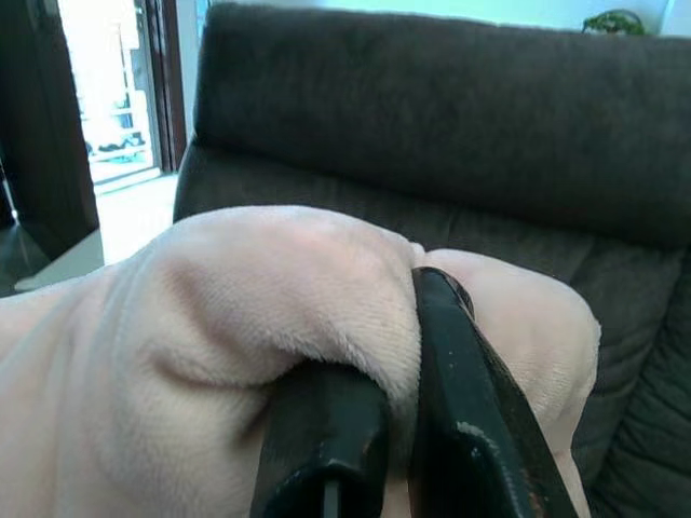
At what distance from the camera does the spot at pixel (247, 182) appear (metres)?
0.596m

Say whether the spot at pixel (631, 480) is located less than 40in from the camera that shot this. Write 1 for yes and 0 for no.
1

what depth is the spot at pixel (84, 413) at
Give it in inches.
3.0in

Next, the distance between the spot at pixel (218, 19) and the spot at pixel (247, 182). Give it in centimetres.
22.9cm

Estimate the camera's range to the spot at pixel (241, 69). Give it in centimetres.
56.7cm

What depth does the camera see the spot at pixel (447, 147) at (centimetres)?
49.0cm

